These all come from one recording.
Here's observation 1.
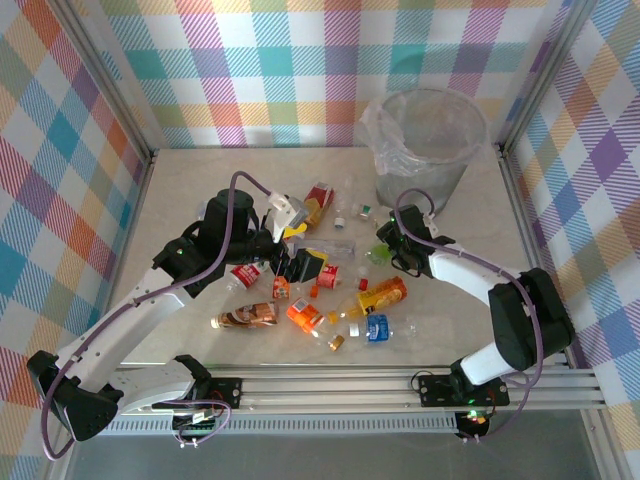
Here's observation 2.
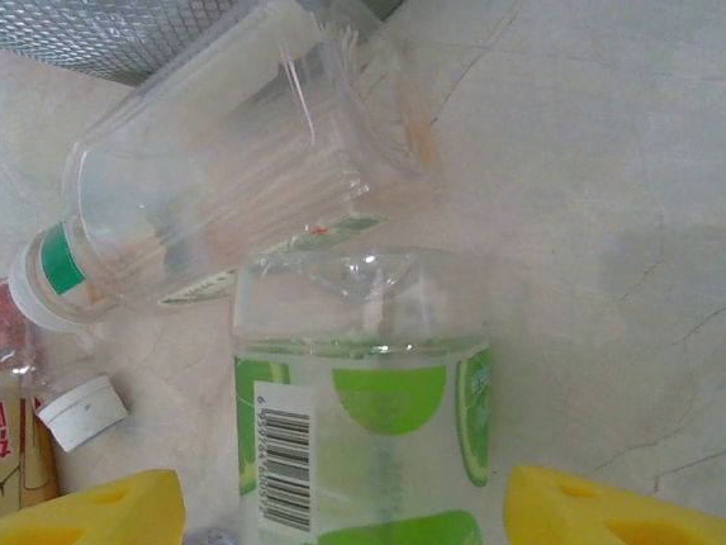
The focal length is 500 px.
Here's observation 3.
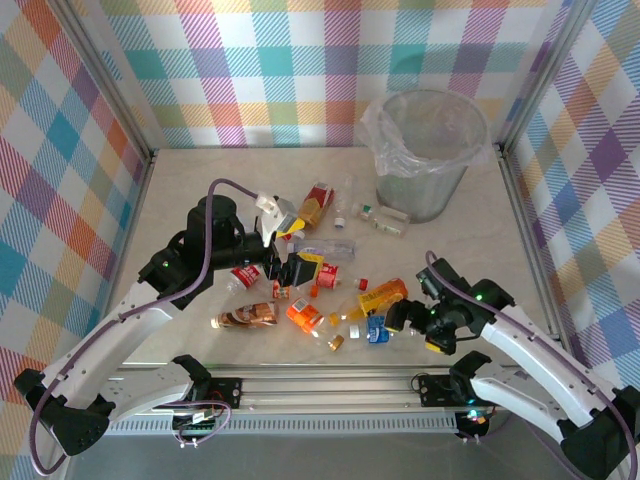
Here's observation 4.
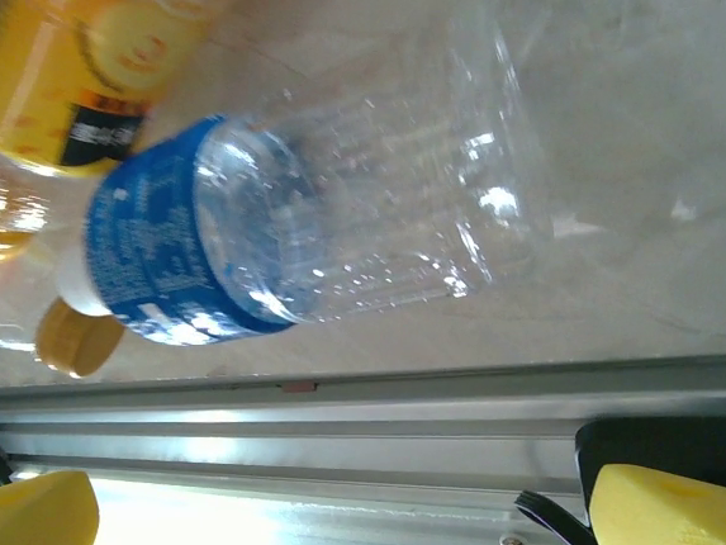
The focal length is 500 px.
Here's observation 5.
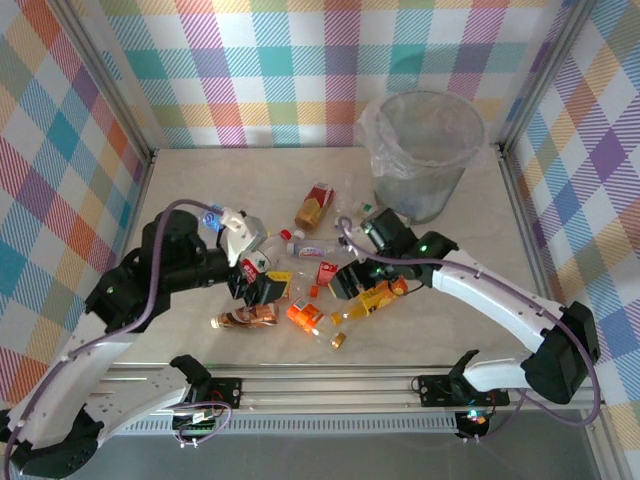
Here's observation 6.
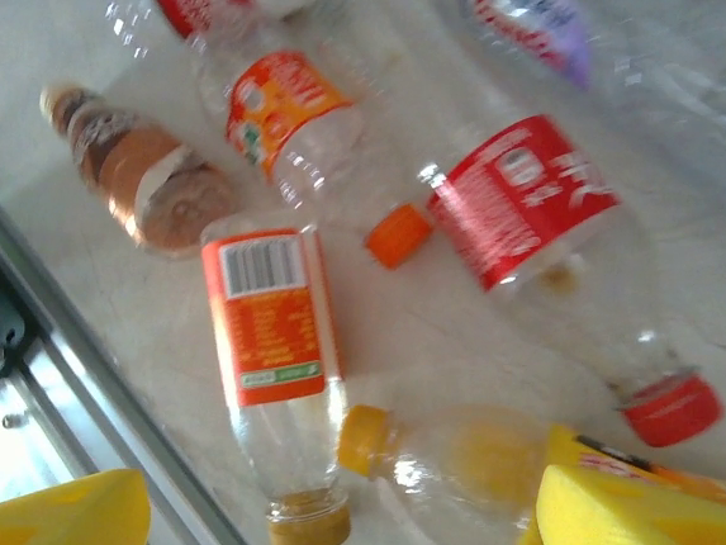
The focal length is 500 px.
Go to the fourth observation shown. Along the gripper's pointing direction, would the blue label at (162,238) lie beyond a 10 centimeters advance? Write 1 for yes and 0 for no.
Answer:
0
